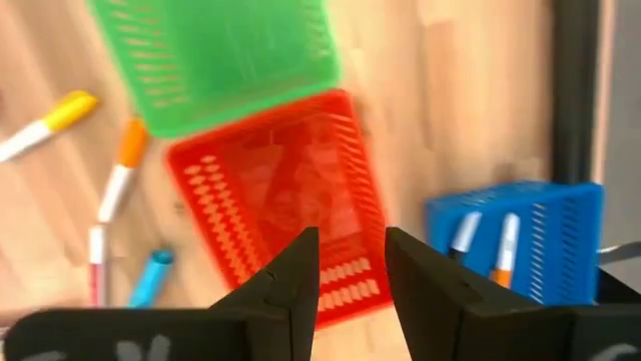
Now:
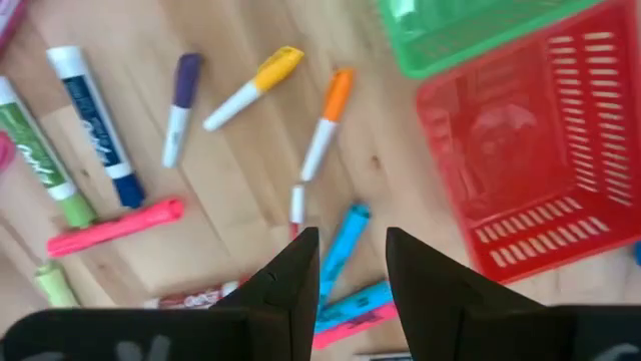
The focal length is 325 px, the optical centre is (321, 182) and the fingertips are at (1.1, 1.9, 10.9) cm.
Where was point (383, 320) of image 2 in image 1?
out of view
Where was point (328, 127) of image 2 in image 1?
[125, 172]
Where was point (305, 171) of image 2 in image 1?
[103, 213]
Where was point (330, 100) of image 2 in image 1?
[122, 147]
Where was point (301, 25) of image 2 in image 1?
[97, 72]
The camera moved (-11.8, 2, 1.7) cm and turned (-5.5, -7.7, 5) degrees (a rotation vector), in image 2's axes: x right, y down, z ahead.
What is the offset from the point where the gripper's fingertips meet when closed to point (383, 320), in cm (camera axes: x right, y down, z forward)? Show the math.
In image 1: out of view, so can't triangulate
Depth ≈ 29.2 cm
Right of the camera = (x - centre x) × depth / focal length = (383 - 321) × 29.2 / 325 = 5.6 cm
Down from the camera = (y - centre y) × depth / focal length = (320 - 182) × 29.2 / 325 = 12.4 cm
From the fingertips = (right, down, depth) - fingertips = (5.6, 12.4, 29.2) - (1.1, 1.9, 10.9) = (4.5, 10.5, 18.3) cm
Between the fingers? no
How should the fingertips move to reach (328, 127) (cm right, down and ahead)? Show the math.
In image 1: (125, 172)
Lens distortion: small
With the camera's turn undone = (125, 172) rotated by (5.5, 7.7, -5) degrees = (178, 157)
Disparity in x = 178 - 328 = -150 px
Pixels from centre = 178 - 321 = -143 px
Depth = (focal length × move right - pixels from centre × move ahead) / disparity = (325 × (-11.8) - (-143) × 1.7) / (-150) = (-3835 - (-243.1)) / (-150) = -3591.9 / (-150) = 23.9 cm
Right of the camera = (x - centre x) × depth / focal length = (328 - 321) × 23.9 / 325 = 0.5 cm
Down from the camera = (y - centre y) × depth / focal length = (127 - 182) × 23.9 / 325 = -4.0 cm
From the fingertips = (right, down, depth) - fingertips = (0.5, -4.0, 23.9) - (1.1, 1.9, 10.9) = (-0.6, -5.9, 13.0) cm
Between the fingers? no
